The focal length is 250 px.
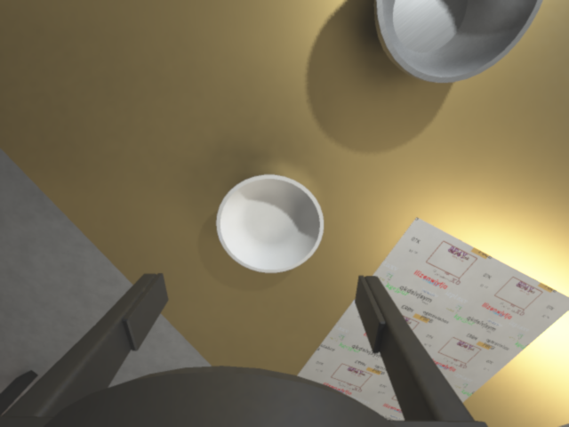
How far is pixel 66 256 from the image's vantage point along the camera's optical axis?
40.88 inches

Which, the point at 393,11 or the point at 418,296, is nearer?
the point at 393,11

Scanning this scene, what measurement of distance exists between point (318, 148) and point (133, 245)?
0.185 meters

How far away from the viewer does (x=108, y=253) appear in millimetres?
229

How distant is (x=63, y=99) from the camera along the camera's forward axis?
0.181 meters

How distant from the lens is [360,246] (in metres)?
0.230

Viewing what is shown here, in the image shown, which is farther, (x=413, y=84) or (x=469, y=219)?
(x=469, y=219)

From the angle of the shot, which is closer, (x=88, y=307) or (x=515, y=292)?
(x=515, y=292)

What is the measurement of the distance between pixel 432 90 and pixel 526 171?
110 mm

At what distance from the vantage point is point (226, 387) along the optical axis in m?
0.035

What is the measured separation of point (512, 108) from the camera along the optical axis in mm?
188

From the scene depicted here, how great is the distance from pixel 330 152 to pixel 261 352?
0.742ft

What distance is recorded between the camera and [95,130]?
7.46 inches

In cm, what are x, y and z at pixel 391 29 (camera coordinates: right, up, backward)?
(7.0, 12.1, -16.4)

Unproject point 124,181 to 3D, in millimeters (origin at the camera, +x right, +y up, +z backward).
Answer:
(-132, 26, -204)

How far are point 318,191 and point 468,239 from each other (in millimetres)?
148

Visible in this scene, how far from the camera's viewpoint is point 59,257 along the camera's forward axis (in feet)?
3.410
